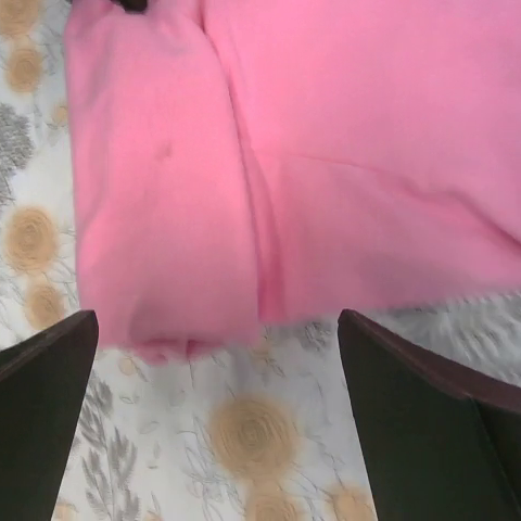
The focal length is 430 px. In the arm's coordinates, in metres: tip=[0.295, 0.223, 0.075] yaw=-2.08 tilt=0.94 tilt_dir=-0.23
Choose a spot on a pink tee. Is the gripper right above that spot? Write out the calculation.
Pink tee: pixel (289, 160)
Going straight down, the gripper lands at: (246, 312)
Gap right in the picture: about 0.014 m
Gap up in the picture: about 0.070 m
Picture right, in the arm's axes = (cos(yaw), sin(yaw)) = (cos(-2.08), sin(-2.08)) = (-0.487, -0.873)
Picture up, in the arm's axes = (-sin(yaw), cos(yaw)) = (0.873, -0.487)
Move = gap right * picture right + gap up * picture up = 0.014 * (-0.487, -0.873) + 0.070 * (0.873, -0.487) = (0.054, -0.046) m
Target = tip + move = (0.295, 0.223) + (0.054, -0.046) = (0.349, 0.177) m
Length of the move = sqrt(0.054^2 + (-0.046)^2) = 0.071 m
Lined up (within 0.02 m)? 0.071 >= 0.02, so no
